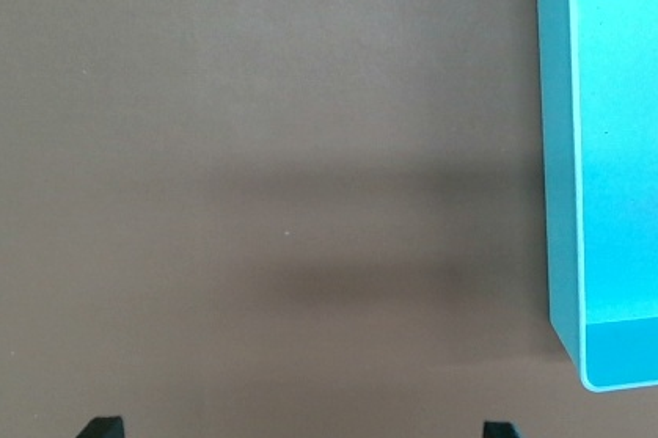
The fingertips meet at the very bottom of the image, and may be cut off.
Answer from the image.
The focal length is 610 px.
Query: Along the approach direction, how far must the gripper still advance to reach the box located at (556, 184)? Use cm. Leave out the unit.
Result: 32.7
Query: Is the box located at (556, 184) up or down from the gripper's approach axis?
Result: up
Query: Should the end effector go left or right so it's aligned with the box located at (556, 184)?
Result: right
